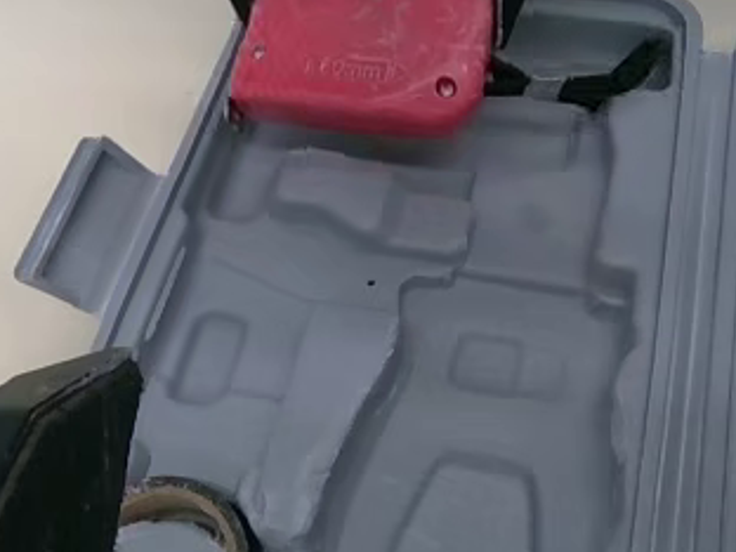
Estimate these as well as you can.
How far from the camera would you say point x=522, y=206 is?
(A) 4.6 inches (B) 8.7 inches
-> (B)
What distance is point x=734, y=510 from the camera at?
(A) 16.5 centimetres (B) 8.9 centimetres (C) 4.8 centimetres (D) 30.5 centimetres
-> (A)
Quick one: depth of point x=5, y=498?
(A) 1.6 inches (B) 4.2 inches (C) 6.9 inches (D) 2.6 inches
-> (D)
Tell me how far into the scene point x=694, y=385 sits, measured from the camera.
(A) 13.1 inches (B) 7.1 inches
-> (B)
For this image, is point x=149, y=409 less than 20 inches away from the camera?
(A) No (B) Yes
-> (B)
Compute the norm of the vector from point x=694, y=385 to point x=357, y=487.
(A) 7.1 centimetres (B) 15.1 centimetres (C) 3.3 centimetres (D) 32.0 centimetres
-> (A)
